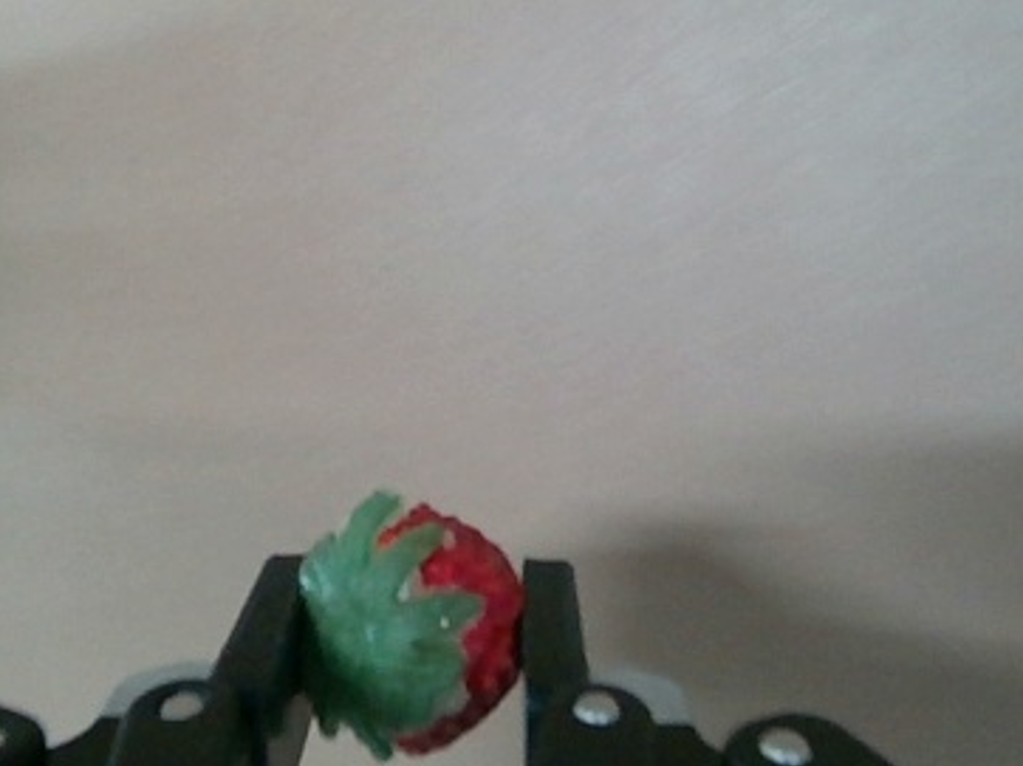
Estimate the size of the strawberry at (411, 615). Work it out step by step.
Physical size ~ 3.0 cm
Endpoints: (406, 514), (420, 753)
Size in the image = sqrt((420 - 406)**2 + (753 - 514)**2) = 239 px
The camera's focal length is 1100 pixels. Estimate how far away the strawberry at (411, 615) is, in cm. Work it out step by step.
Depth = focal length * physical size / size in the image = 1100 * 3.0 / 239 = 13.8 cm
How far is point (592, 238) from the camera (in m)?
0.208
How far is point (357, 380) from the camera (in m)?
0.229
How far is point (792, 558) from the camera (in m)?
0.191
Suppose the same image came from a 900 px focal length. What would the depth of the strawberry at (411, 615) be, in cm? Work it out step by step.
Depth = focal length * physical size / size in the image = 900 * 3.0 / 239 = 11.3 cm
